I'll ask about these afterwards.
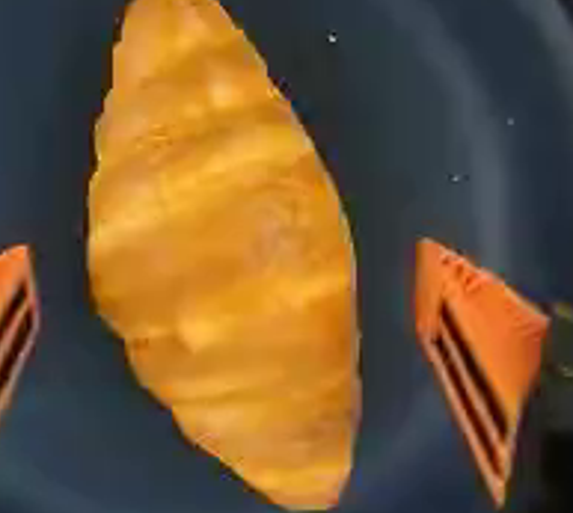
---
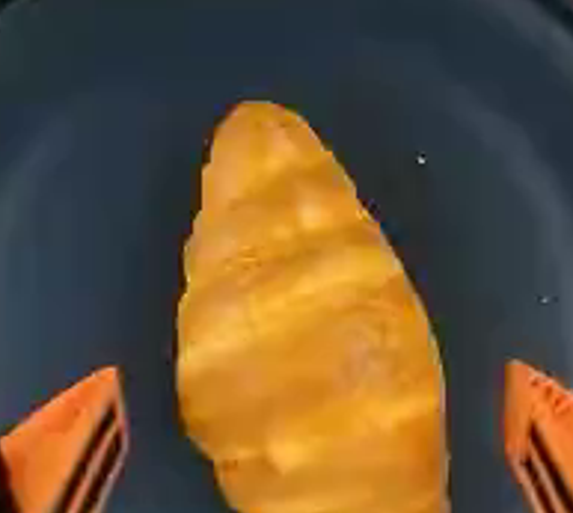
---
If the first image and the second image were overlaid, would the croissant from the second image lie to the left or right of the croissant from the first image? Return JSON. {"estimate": "right"}
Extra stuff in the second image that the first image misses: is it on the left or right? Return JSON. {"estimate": "left"}
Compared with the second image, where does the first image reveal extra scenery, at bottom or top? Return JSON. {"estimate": "bottom"}
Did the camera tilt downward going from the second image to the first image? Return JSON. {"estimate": "yes"}
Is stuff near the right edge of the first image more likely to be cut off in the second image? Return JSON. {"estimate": "yes"}
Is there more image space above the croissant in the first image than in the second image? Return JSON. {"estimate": "no"}
